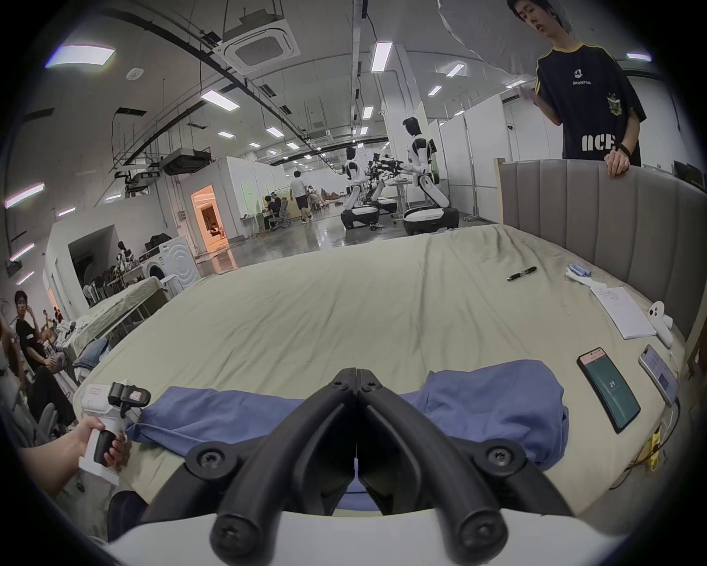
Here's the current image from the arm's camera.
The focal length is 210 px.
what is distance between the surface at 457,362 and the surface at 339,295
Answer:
around 0.368 m
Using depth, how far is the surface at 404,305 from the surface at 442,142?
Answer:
around 4.298 m
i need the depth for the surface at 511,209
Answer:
around 0.842 m
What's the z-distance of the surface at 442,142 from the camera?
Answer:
around 3.286 m
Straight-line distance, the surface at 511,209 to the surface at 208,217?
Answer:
around 8.688 m
